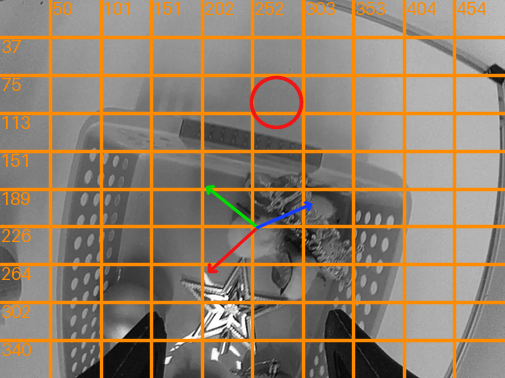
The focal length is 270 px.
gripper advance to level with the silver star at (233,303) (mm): 93
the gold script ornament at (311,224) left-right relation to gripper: right
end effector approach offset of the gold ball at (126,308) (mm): 61
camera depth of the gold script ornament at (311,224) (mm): 196
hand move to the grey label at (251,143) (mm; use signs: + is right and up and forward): +4, +46, +80
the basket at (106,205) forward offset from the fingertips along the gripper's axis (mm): 102
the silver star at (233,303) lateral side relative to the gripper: left
